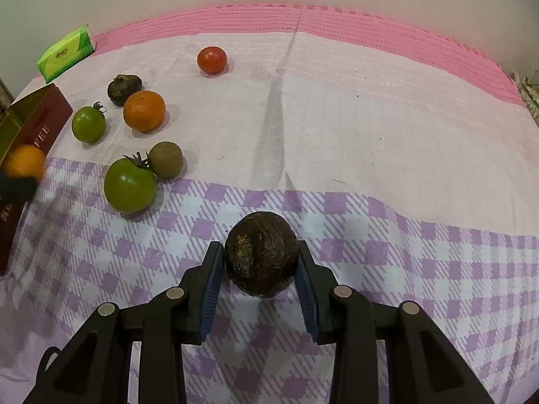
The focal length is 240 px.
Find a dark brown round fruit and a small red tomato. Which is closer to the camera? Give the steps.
Dark brown round fruit: pixel (260, 249), depth ≈ 10.2 cm
Small red tomato: pixel (212, 58), depth ≈ 20.5 cm
Comparison: 10.2 < 20.5
Closer: dark brown round fruit
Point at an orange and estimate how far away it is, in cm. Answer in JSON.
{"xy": [144, 110], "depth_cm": 16.6}
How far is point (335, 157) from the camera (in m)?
0.151
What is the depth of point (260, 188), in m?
0.147
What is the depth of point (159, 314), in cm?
6.5
